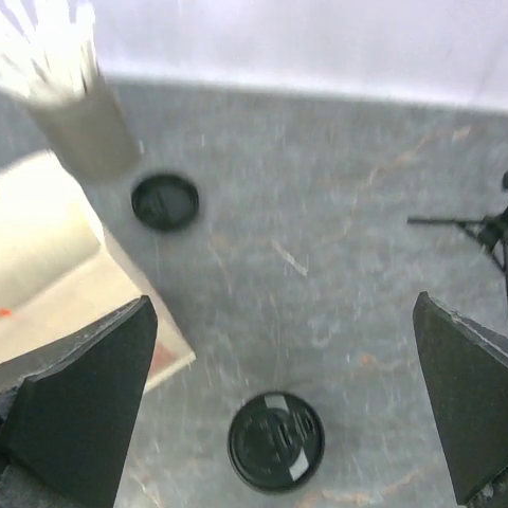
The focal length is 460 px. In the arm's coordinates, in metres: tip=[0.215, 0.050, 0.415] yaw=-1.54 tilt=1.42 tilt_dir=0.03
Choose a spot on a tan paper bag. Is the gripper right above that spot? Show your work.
Tan paper bag: at (12, 249)
Spot straight below the gripper: (307, 445)
Offset right in the image: about -0.253 m
Offset up in the image: about 0.148 m
Image right, in the arm's axes = (cos(yaw), sin(yaw)) = (cos(-1.54), sin(-1.54)) = (0.031, -1.000)
Image up, in the arm's axes = (-sin(yaw), cos(yaw)) = (1.000, 0.031)
Move = offset right * image right + offset up * image up = -0.253 * (0.031, -1.000) + 0.148 * (1.000, 0.031) = (0.140, 0.258) m
New position = tip + move = (0.215, 0.050) + (0.140, 0.258) = (0.355, 0.308) m
Length of the move = sqrt(0.140^2 + 0.258^2) = 0.294 m
Lined up (within 0.02 m)? 0.294 >= 0.02, so no
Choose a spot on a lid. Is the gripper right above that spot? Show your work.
Lid: at (276, 434)
Spot straight below the gripper: (307, 445)
Offset right in the image: about -0.028 m
Offset up in the image: about 0.010 m
Image right, in the arm's axes = (cos(yaw), sin(yaw)) = (cos(-1.54), sin(-1.54)) = (0.031, -1.000)
Image up, in the arm's axes = (-sin(yaw), cos(yaw)) = (1.000, 0.031)
Move = offset right * image right + offset up * image up = -0.028 * (0.031, -1.000) + 0.010 * (1.000, 0.031) = (0.009, 0.028) m
New position = tip + move = (0.215, 0.050) + (0.009, 0.028) = (0.224, 0.078) m
Length of the move = sqrt(0.009^2 + 0.028^2) = 0.029 m
Lined up (within 0.02 m)? 0.029 >= 0.02, so no
